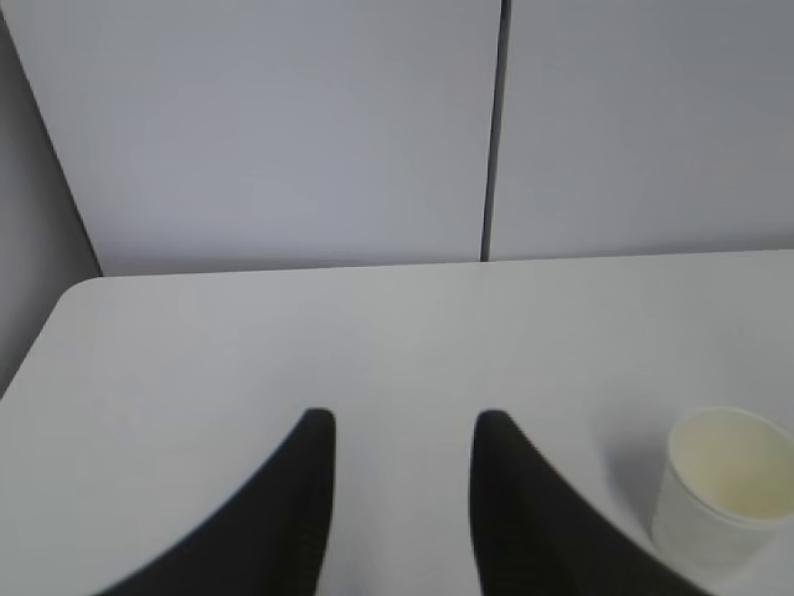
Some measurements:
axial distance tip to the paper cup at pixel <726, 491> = 190 millimetres
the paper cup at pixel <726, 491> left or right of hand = right
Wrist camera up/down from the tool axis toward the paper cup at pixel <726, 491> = down
